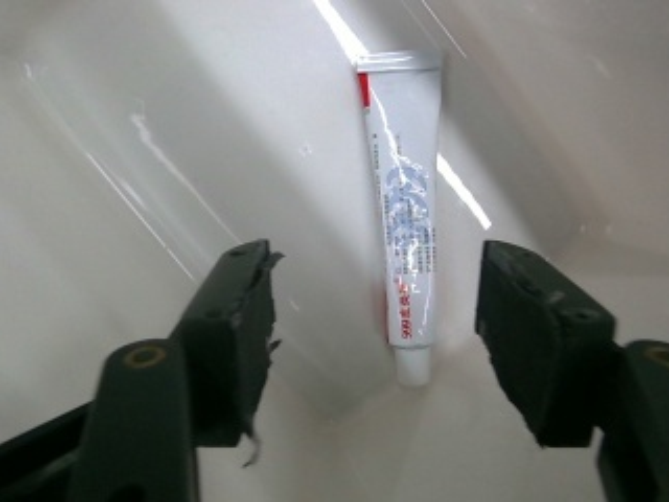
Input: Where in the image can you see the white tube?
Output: 406,197
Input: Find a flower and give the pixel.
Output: I can't see the flower here.
